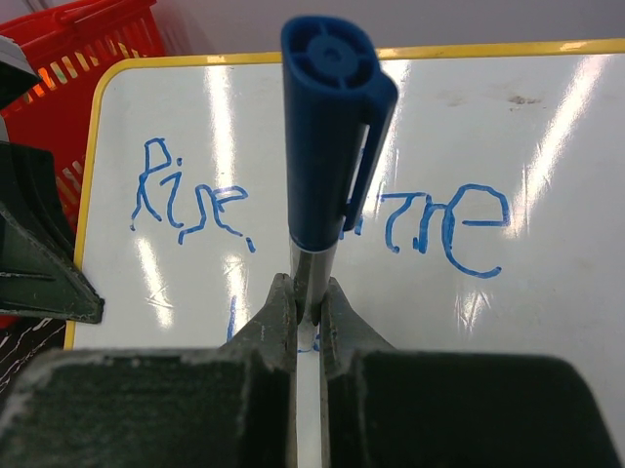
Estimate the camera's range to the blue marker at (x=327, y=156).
2.0 in
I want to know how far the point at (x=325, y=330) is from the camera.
3.7 in
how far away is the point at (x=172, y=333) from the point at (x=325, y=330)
5.8 in
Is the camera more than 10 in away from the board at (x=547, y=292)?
no
